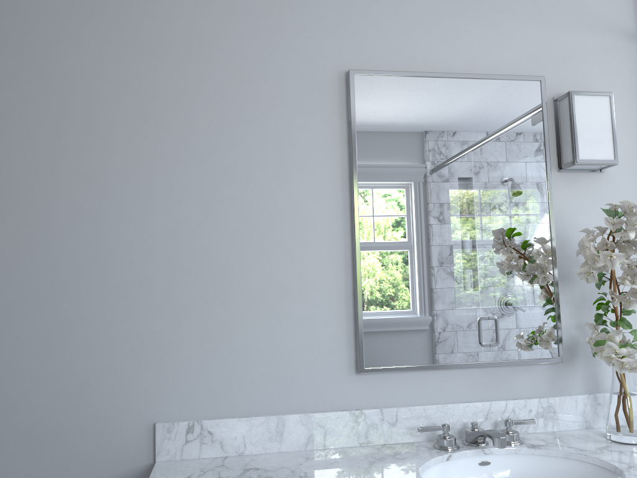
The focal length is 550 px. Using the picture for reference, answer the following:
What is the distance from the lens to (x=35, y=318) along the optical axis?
1.61 metres

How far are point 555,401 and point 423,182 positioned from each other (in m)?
0.84

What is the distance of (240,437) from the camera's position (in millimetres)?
1651

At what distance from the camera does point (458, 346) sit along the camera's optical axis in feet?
5.82

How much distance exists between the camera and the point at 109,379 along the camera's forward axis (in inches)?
64.0

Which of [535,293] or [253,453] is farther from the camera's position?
[535,293]

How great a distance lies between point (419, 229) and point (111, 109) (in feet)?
3.41

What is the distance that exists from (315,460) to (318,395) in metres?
0.20

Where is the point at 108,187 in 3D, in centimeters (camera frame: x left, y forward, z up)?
(64, 168, 16)

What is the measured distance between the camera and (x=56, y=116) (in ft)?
5.48

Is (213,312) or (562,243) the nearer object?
(213,312)

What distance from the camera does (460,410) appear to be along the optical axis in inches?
69.5

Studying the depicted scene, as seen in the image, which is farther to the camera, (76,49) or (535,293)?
(535,293)

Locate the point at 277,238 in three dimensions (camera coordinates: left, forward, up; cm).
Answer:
(13, 174, 0)

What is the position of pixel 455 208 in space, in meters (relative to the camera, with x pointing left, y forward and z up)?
(-0.45, 1.82, 0.10)

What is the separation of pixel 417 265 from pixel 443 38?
2.59 ft

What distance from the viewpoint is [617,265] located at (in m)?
1.54

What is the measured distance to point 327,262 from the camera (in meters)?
1.76

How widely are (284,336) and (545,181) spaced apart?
1022 millimetres

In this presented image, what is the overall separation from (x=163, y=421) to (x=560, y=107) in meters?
1.66

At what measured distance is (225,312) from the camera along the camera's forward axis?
1.70 m
